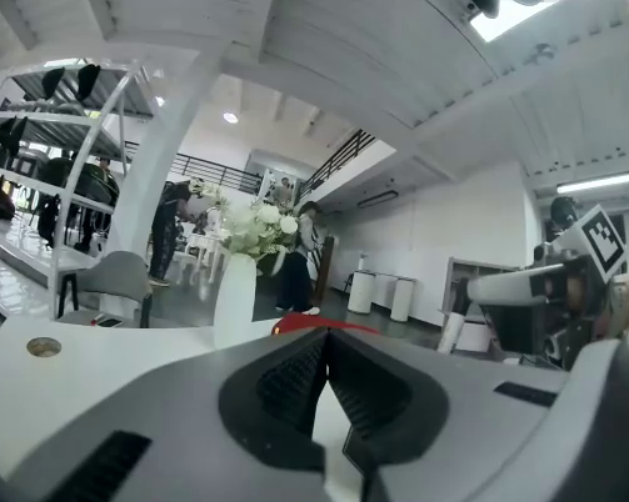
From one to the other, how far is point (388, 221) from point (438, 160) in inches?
73.30

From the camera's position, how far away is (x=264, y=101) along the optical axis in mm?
5299

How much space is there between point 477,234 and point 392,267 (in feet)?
5.73

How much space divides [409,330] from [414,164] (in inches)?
102.45

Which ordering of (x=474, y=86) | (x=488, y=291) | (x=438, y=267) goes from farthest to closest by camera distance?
1. (x=438, y=267)
2. (x=474, y=86)
3. (x=488, y=291)

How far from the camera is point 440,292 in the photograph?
2601 millimetres

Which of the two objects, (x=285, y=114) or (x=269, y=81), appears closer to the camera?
(x=269, y=81)

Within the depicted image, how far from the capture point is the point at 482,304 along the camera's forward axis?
0.13m

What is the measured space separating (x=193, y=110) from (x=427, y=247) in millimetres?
3658

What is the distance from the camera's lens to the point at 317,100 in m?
1.58

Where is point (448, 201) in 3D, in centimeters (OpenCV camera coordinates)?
(222.2, -80.0, 265.7)

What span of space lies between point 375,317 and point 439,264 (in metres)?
1.37

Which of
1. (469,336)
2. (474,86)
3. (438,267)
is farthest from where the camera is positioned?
(438,267)

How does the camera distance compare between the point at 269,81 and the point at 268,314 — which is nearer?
the point at 269,81

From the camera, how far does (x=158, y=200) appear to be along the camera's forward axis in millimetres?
1217

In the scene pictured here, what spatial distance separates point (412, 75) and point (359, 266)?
9.772 ft

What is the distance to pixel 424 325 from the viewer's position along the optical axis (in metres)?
2.73

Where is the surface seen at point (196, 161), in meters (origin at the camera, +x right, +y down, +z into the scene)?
(-4.042, -2.984, 5.475)

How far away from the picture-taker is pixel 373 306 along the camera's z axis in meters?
3.80

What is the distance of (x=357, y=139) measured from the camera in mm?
3497

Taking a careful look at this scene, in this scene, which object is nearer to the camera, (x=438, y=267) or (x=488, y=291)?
(x=488, y=291)

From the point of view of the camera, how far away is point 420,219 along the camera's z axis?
3.15m

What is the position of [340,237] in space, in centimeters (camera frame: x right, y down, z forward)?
(79.0, -39.3, 562.4)
